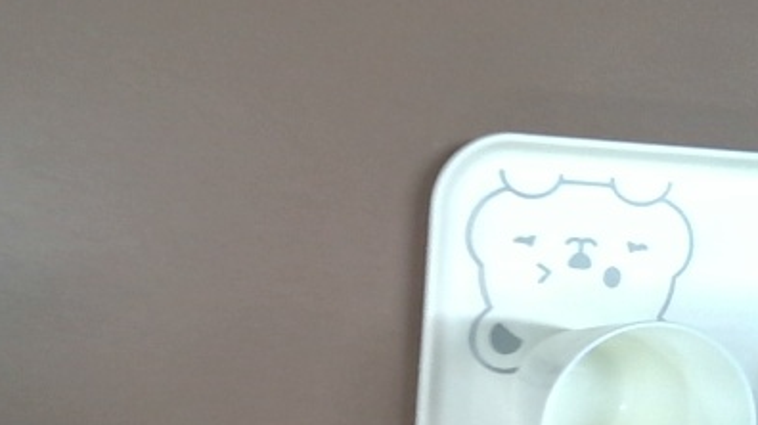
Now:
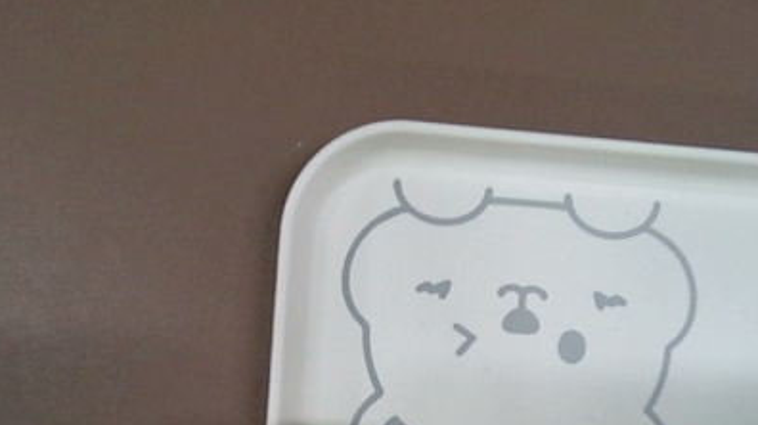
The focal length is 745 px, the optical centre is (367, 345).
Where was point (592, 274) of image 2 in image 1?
[626, 230]
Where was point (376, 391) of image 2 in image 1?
[487, 307]
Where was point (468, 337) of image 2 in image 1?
[546, 272]
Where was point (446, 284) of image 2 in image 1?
[533, 237]
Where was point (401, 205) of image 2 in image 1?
[504, 186]
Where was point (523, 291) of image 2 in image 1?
[581, 242]
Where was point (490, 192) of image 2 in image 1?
[562, 176]
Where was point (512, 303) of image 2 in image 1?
[574, 249]
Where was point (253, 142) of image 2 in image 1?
[407, 145]
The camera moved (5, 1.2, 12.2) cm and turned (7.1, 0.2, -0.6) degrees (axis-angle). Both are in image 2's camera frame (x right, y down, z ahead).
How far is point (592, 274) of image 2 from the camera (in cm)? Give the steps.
Same point in image 1: (626, 230)
Lens distortion: small
Corrected for the turn = (626, 230) rotated by (-7.1, -0.2, 0.6) degrees = (621, 326)
Parallax in y = 326 - 274 = 52 px
Pixels from centre = 326 - 345 = -19 px
Depth = (focal length · move down - pixels from centre · move ahead) / parallax = (745 · 1.2 - (-19) · 12.2) / 52 = (894 - (-231.8)) / 52 = 1125.8 / 52 = 21.6 cm
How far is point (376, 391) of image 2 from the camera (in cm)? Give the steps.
Same point in image 1: (487, 307)
Lens distortion: small
Corrected for the turn = (487, 307) rotated by (-7.1, -0.2, 0.6) degrees = (484, 401)
Parallax in x = 484 - 376 = 108 px
Pixels from centre = 484 - 367 = 117 px
Depth = (focal length · move right - pixels from centre · move ahead) / parallax = (745 · 5 - 117 · 12.2) / 108 = (3725 - 1427.4) / 108 = 2297.6 / 108 = 21.3 cm
